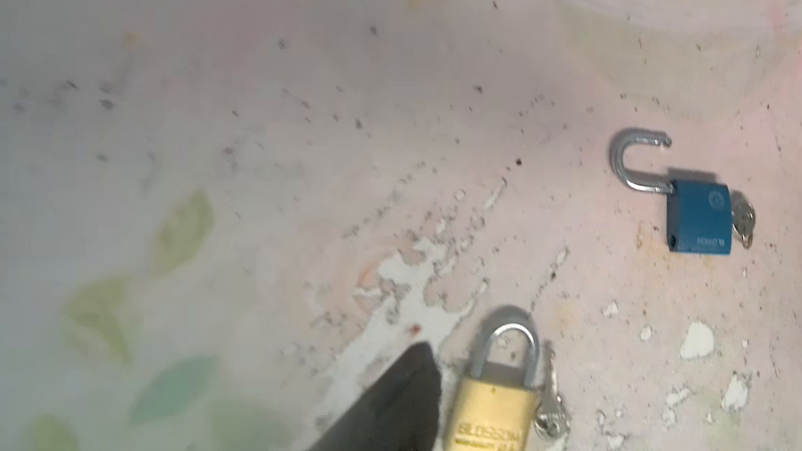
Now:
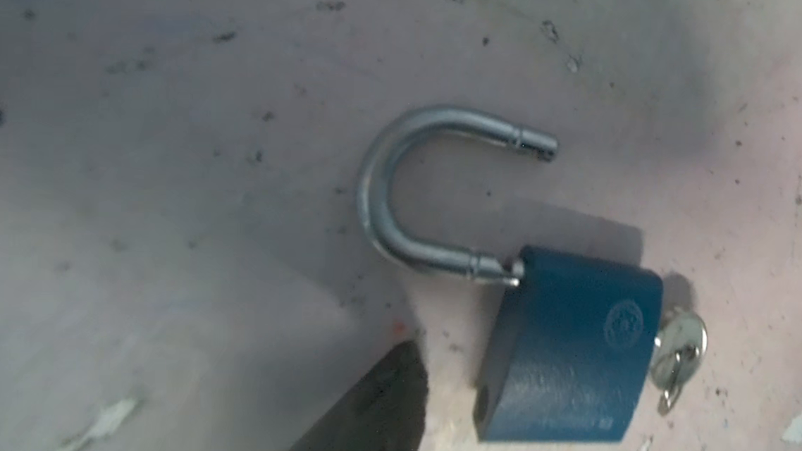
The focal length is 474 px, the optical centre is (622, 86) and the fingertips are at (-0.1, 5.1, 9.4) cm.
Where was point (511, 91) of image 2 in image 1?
[649, 124]
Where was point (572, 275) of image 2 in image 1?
[691, 183]
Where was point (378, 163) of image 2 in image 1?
[614, 156]
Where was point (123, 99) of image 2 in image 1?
[546, 151]
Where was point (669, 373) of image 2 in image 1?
[743, 225]
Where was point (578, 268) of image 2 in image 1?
[692, 181]
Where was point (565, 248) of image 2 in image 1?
[685, 179]
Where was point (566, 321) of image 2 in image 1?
[693, 201]
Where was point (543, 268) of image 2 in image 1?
[680, 181]
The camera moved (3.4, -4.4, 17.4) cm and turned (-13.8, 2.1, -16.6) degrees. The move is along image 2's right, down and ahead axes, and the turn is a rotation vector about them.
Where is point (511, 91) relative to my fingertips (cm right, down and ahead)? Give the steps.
Same point in image 1: (649, 124)
Lens distortion: small
Corrected for the turn = (649, 124) rotated by (13.8, -2.1, 16.6) degrees = (636, 14)
Parallax in x = 636 - 511 = 125 px
Pixels from centre = 636 - 622 = 14 px
Depth = (focal length · move right - pixels from centre · move ahead) / parallax = (474 · 3.4 - 14 · 17.4) / 125 = (1611.6 - 243.6) / 125 = 1368 / 125 = 10.9 cm
Right of the camera = (x - centre x) · depth / focal length = (511 - 622) · 10.9 / 474 = -2.6 cm
Down from the camera = (y - centre y) · depth / focal length = (91 - 86) · 10.9 / 474 = 0.1 cm
Offset = (right, down, depth) - fingertips = (-2.6, 0.1, 10.9) - (-0.1, 5.1, 9.4) = (-2.5, -5.0, 1.5) cm
Between the fingers? no
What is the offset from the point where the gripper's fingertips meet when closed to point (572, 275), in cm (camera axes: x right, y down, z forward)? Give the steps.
Same point in image 1: (691, 183)
Lens distortion: small
Corrected for the turn = (691, 183) rotated by (13.8, -2.1, 16.6) degrees = (659, 82)
Parallax in y = 82 - 275 = -193 px
Pixels from centre = 82 - 86 = -4 px
Depth = (focal length · move down - pixels from centre · move ahead) / parallax = (474 · (-4.4) - (-4) · 17.4) / (-193) = (-2085.6 - (-69.6)) / (-193) = -2016 / (-193) = 10.4 cm
Right of the camera ≈ -1.1 cm
Down from the camera ≈ 3.9 cm
Offset = (right, down, depth) - fingertips = (-1.1, 3.9, 10.4) - (-0.1, 5.1, 9.4) = (-1.0, -1.2, 1.0) cm
Between the fingers? no
